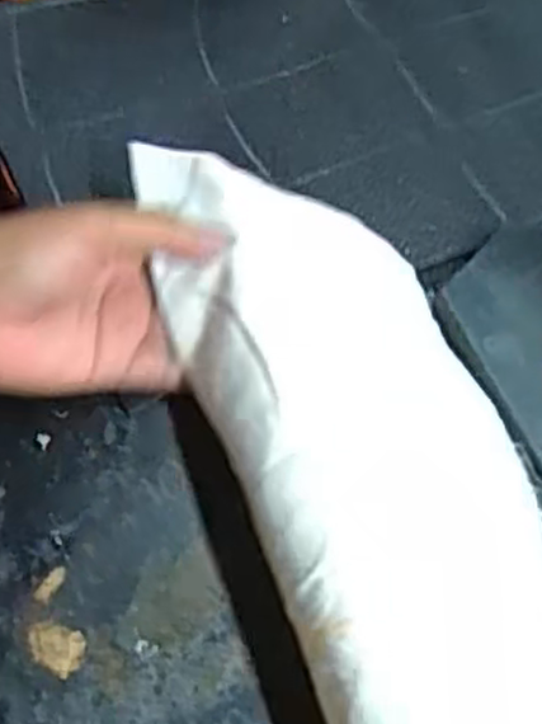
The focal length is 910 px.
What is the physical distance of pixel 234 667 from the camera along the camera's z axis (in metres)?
0.378

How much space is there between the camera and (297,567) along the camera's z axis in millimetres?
356

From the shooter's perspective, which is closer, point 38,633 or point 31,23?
point 38,633

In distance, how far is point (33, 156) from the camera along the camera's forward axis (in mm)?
420

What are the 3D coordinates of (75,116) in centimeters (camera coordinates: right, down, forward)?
(-9.5, -12.0, 42.8)

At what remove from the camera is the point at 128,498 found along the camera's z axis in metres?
0.393

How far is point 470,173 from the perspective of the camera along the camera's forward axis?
1.558ft

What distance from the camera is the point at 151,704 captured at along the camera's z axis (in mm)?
367

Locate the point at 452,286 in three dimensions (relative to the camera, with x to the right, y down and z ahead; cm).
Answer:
(8.2, -3.6, 43.5)

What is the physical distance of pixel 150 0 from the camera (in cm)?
43.6

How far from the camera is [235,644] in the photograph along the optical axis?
38.2 centimetres

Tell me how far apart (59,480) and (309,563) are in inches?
4.43

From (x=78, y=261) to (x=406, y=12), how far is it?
0.913ft

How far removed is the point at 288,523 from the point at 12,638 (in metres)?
0.118

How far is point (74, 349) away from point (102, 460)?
5.7 centimetres

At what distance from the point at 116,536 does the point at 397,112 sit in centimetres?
26.1

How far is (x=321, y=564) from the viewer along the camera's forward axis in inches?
13.80

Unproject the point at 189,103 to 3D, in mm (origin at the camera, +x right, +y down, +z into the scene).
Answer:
(-42, -134, 459)

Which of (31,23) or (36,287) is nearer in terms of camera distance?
(36,287)

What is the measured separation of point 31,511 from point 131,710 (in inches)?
3.37
